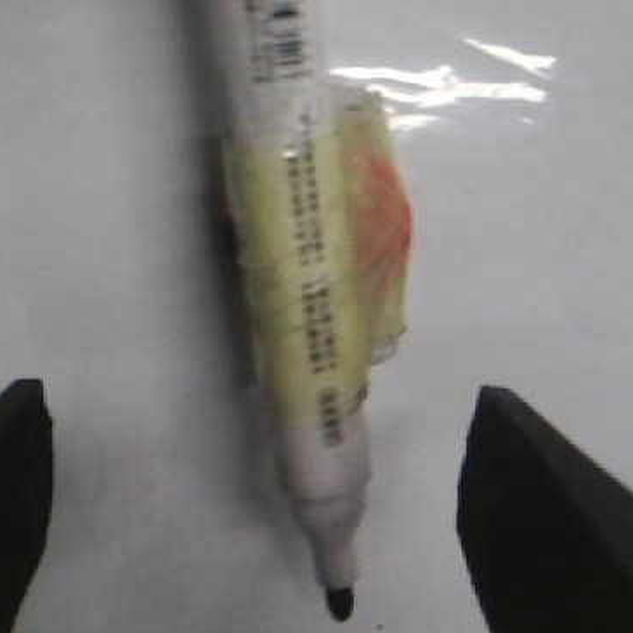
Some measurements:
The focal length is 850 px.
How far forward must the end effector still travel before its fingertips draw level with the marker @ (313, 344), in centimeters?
1.5 cm.
